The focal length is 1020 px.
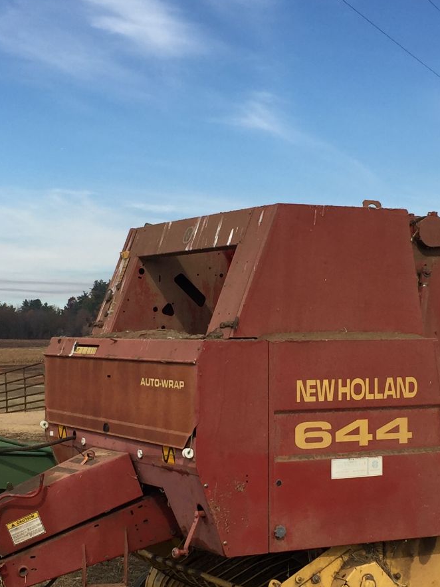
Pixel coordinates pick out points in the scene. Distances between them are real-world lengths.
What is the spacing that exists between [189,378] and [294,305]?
0.69m

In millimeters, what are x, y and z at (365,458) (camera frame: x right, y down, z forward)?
(742, 839, 5166)

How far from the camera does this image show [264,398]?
4943 mm

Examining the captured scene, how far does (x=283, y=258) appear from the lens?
517cm

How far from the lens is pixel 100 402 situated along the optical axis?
19.6 feet

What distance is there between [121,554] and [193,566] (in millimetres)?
698

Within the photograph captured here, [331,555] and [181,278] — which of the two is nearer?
[331,555]

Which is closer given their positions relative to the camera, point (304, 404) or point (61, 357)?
point (304, 404)

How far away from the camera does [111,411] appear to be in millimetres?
5795

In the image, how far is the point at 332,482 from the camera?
508 centimetres

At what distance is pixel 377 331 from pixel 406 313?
23 centimetres

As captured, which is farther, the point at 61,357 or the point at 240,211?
the point at 61,357

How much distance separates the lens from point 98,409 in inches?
236

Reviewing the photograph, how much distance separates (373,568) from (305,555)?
383 mm

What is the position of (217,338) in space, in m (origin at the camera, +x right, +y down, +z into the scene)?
(-0.01, 0.22, 5.01)

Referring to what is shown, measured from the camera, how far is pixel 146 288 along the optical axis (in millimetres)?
6595

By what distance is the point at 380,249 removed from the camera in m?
5.46

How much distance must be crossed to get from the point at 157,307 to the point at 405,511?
2175 mm

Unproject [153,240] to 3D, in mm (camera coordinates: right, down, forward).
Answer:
(-425, -336, 6528)

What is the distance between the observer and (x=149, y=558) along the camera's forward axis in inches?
246

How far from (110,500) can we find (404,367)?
171 cm
